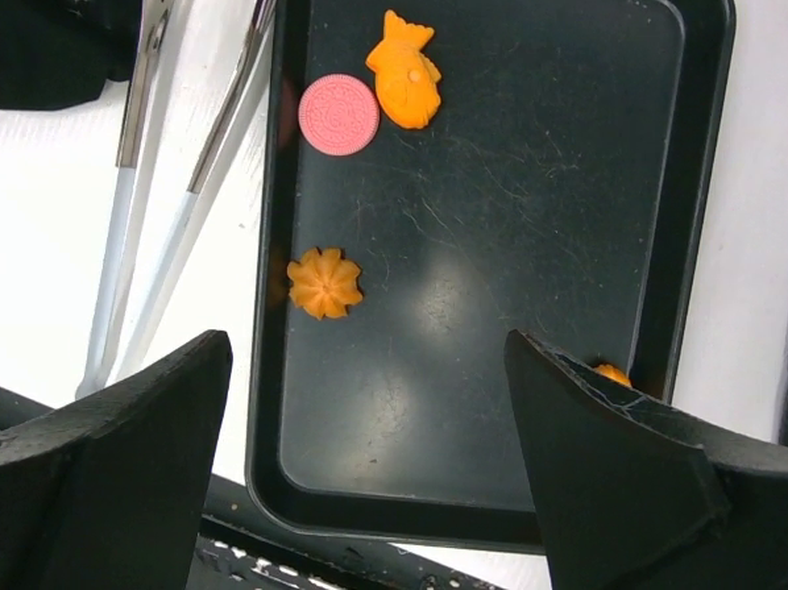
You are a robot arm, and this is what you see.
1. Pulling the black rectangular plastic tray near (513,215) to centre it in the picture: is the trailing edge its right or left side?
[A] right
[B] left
A
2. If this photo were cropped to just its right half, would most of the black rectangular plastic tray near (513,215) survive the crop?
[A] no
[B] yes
B
